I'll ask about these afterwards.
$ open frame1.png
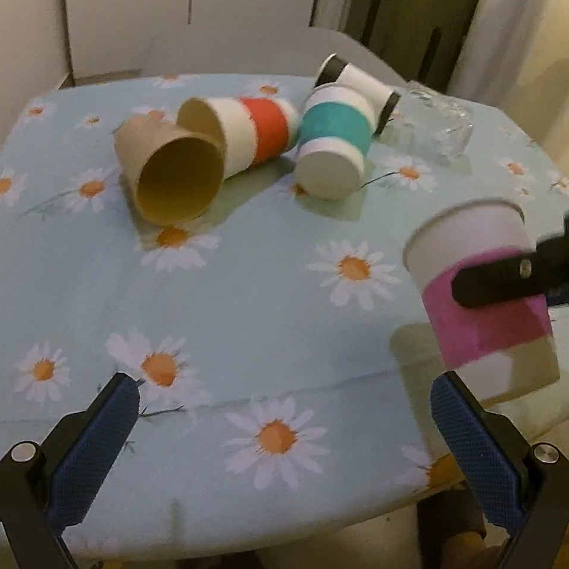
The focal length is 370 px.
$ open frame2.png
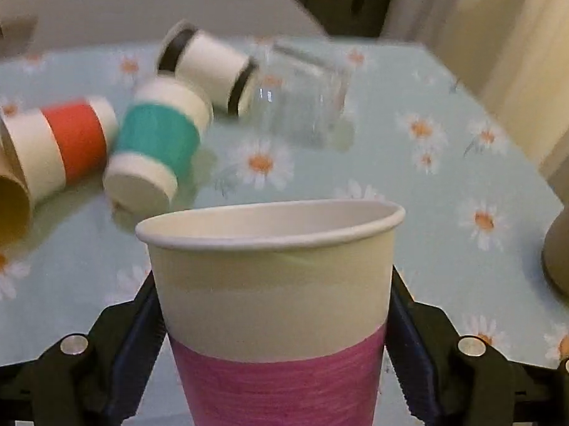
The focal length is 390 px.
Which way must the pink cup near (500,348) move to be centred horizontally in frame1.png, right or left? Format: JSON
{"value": "left"}
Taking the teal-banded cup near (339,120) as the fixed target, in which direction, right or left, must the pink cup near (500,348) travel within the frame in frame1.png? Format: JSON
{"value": "left"}
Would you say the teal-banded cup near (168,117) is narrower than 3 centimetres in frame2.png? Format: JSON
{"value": false}
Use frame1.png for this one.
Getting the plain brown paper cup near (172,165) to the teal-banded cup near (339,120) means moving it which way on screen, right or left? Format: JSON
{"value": "right"}
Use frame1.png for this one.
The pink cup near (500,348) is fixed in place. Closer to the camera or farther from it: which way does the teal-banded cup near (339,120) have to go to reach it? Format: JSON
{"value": "closer"}
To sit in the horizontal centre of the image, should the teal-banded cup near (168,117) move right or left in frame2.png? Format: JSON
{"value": "right"}
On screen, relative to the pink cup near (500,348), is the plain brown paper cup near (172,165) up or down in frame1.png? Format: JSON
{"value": "up"}
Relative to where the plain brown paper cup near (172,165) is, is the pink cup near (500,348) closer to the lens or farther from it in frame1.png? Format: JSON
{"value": "closer"}
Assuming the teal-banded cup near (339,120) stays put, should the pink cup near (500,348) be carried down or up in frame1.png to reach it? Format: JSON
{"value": "up"}
